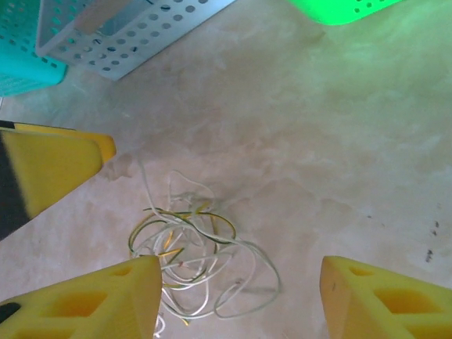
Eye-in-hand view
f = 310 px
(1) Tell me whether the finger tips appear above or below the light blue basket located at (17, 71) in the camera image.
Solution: Below.
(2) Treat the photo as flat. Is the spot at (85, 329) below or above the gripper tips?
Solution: Below.
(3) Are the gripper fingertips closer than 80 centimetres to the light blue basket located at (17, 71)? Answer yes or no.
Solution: Yes.
